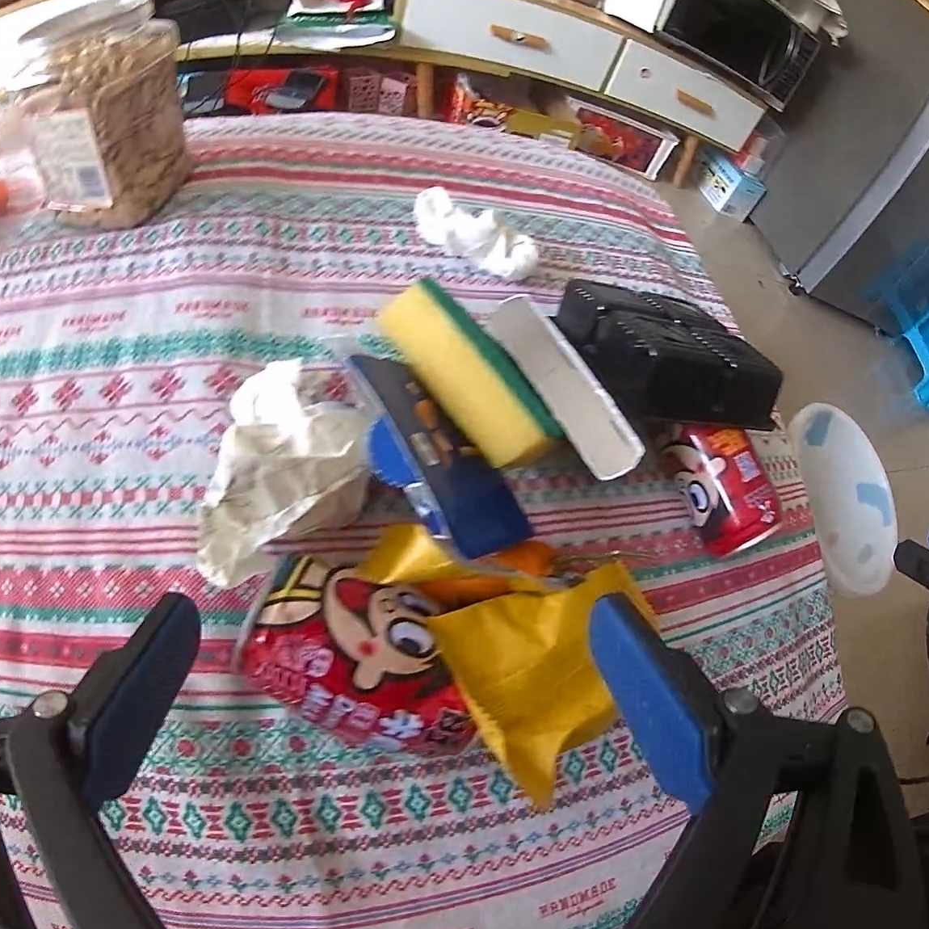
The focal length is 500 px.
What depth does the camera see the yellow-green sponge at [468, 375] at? 0.190m
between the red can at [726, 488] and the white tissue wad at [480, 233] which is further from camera The white tissue wad
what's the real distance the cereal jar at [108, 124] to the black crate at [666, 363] 0.309m
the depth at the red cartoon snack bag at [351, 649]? 0.144m
